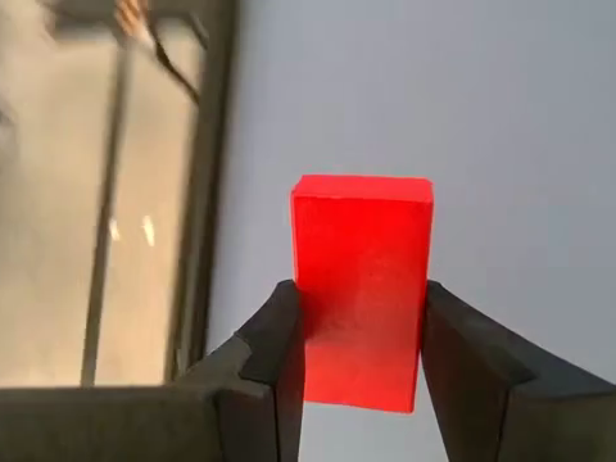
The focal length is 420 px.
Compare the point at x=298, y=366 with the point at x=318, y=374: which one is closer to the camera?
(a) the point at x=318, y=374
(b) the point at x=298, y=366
b
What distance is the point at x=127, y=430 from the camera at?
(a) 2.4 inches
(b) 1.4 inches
b
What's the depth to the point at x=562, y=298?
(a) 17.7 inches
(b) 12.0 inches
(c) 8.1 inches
c
